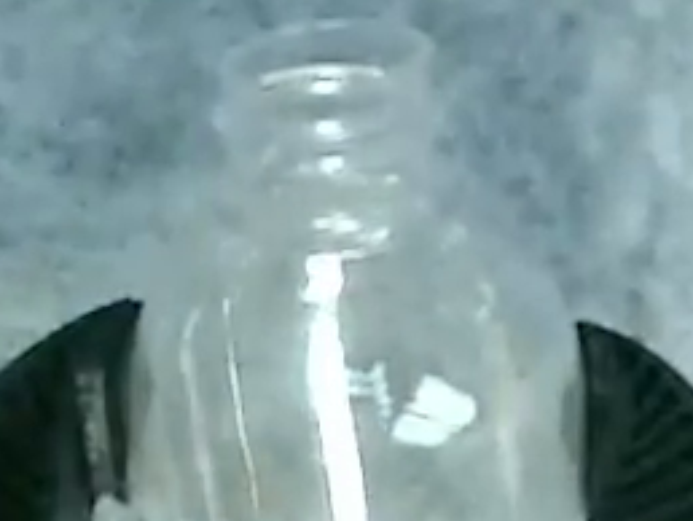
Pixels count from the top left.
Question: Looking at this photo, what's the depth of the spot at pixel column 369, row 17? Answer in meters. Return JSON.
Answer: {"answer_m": 0.112}

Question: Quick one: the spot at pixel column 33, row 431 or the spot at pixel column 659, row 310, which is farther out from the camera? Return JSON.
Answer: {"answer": "spot at pixel column 659, row 310"}

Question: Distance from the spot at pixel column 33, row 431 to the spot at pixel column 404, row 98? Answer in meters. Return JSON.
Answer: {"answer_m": 0.045}

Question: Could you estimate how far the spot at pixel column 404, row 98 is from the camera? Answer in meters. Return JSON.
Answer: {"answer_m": 0.115}

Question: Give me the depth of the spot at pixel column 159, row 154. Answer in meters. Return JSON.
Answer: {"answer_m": 0.122}

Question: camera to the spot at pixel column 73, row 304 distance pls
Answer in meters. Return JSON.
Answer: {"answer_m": 0.132}

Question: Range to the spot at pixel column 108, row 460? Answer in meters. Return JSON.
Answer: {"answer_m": 0.113}

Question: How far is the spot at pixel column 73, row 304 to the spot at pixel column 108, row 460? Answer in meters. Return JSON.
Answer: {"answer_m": 0.024}

